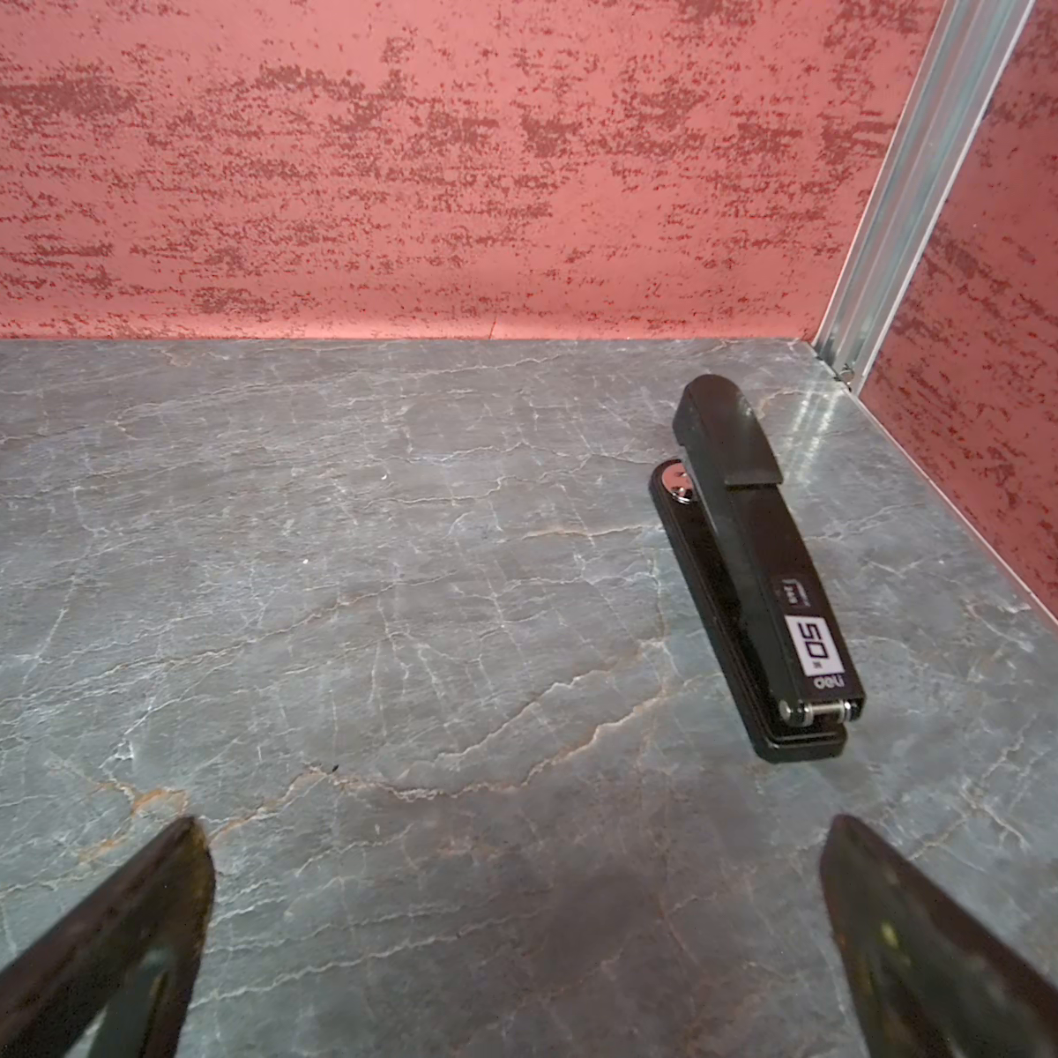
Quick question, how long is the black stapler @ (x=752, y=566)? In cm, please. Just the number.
14.6
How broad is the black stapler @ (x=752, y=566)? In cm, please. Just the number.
5.2
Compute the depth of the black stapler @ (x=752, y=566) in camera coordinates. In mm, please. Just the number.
216
